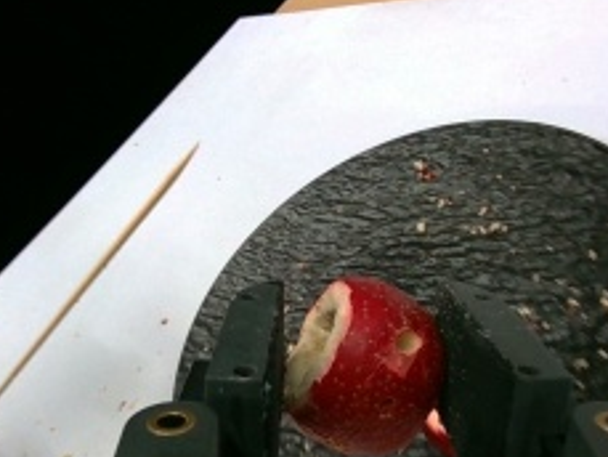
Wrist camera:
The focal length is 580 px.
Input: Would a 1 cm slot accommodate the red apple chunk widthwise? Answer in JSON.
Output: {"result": false}
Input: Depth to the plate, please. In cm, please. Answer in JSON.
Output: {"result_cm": 21.9}
